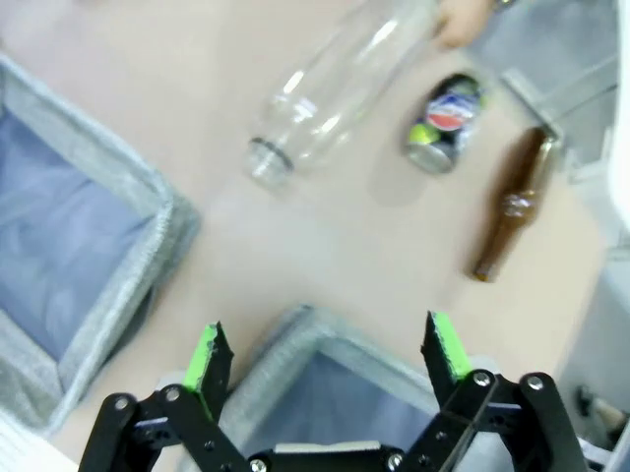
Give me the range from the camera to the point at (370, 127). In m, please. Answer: 0.337
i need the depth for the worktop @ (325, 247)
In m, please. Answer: 0.319
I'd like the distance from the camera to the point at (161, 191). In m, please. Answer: 0.193
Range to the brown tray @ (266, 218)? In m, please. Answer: No brown tray visible
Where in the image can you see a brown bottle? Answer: (508, 210)
